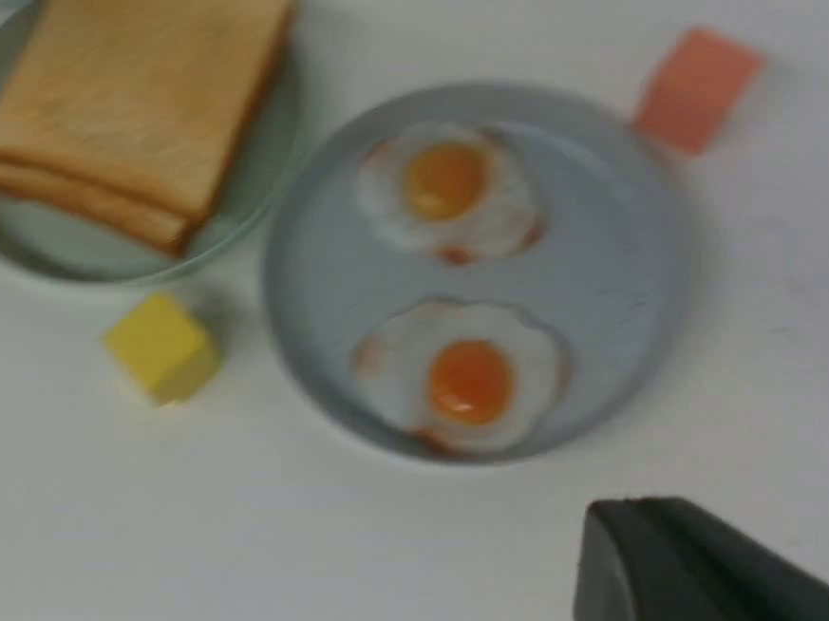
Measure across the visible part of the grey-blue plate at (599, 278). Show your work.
Physical span: about 18.7 cm
Opposite edges: (264, 263), (688, 281)
Apparent span = sqrt((688 - 264)^2 + (281 - 263)^2) = 424 px
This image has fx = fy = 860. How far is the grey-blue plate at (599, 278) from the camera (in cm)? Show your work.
Distance = focal length * physical span / apparent span = 860 * 18.7 / 424 = 37.9 cm
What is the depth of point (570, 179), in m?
0.41
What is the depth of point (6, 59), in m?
0.46
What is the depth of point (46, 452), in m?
0.40
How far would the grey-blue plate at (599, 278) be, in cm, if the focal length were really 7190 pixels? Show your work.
Distance = focal length * physical span / apparent span = 7190 * 18.7 / 424 = 317.1 cm
